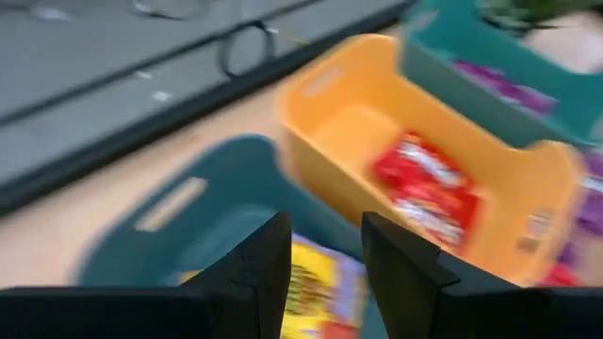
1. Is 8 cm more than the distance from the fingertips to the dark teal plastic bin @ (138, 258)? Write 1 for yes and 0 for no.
0
